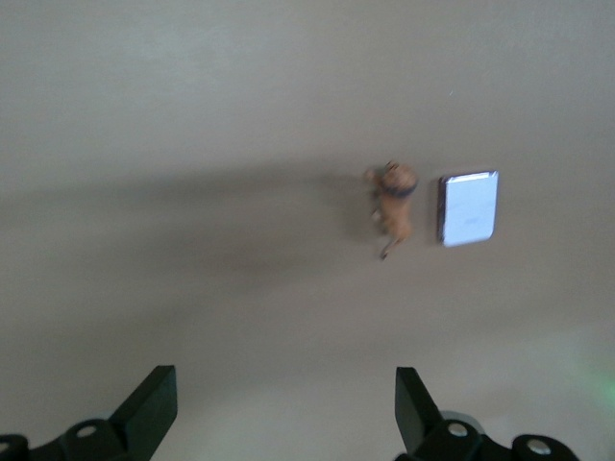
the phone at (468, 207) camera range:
0.46 m
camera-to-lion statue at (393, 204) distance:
0.41 m
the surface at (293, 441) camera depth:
0.53 m
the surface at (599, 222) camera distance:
0.54 m
